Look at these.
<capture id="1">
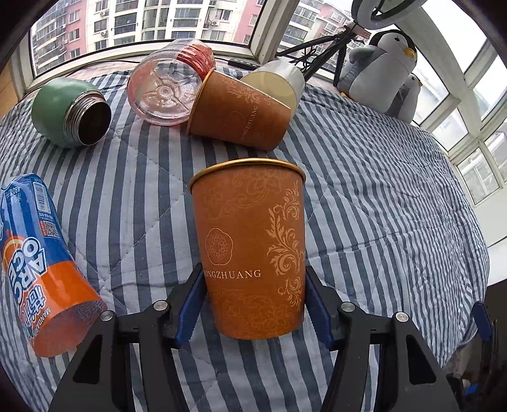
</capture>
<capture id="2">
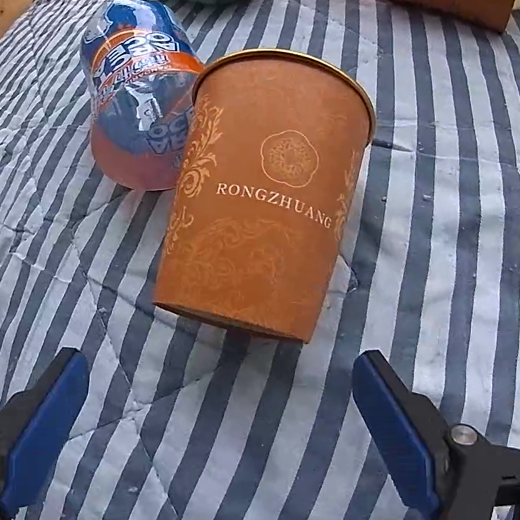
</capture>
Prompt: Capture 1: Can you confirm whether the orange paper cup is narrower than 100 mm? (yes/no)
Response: Yes.

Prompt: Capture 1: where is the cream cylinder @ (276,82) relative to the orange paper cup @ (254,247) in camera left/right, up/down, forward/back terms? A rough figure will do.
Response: 22 mm to the right, then 149 mm up, then 80 mm forward.

